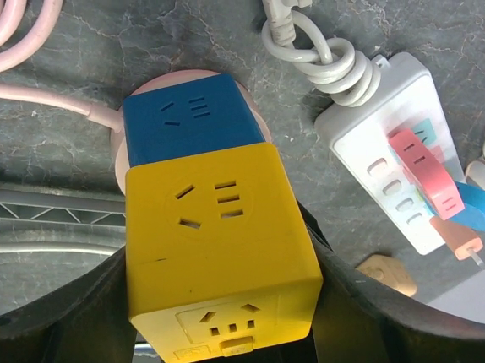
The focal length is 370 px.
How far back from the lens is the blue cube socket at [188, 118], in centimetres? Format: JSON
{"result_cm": 15.9}
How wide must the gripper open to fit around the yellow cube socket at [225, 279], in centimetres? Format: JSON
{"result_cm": 5.8}
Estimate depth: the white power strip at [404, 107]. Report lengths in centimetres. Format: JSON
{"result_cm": 24.9}
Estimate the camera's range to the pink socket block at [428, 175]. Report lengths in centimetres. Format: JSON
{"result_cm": 23.3}
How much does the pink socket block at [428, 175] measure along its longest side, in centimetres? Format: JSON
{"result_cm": 7.0}
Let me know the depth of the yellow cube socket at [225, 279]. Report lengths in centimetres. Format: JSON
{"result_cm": 11.0}
